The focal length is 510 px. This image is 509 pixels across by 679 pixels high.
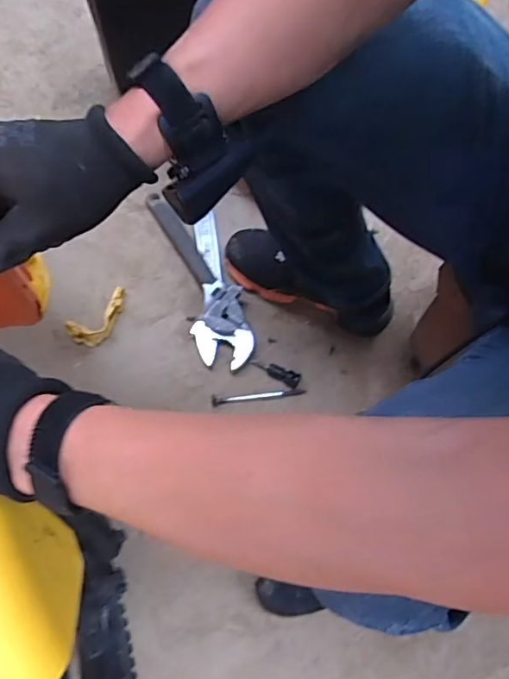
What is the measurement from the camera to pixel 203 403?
0.754 meters

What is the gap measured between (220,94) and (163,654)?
0.627 meters

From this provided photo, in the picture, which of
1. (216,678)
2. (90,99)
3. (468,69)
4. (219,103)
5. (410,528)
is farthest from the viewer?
(90,99)

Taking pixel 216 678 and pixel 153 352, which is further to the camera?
pixel 153 352

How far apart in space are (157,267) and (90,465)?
2.041 ft

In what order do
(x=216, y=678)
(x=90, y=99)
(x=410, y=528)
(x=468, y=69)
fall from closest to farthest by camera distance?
(x=410, y=528), (x=468, y=69), (x=216, y=678), (x=90, y=99)

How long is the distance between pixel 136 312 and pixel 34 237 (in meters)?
0.495

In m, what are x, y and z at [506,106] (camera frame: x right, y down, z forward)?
(0.206, -0.189, 0.434)

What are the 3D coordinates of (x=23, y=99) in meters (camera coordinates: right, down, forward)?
(-0.427, -0.440, 0.981)

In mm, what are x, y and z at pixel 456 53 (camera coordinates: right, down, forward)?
(160, -225, 425)

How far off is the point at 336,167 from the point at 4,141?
0.904 ft

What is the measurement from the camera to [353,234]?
0.627 m

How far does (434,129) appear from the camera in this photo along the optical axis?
443 millimetres

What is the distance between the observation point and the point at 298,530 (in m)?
0.194

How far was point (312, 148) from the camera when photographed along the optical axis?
1.479 ft

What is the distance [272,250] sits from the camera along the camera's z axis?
77.1 centimetres

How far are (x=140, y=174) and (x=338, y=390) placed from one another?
20.11 inches

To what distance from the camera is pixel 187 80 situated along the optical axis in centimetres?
31.6

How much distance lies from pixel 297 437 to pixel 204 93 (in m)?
0.226

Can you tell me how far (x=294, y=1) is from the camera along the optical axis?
0.312 m

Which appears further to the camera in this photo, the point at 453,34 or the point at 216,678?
the point at 216,678

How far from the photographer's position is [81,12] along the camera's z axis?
103.8 centimetres

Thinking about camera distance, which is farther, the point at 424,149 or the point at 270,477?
the point at 424,149
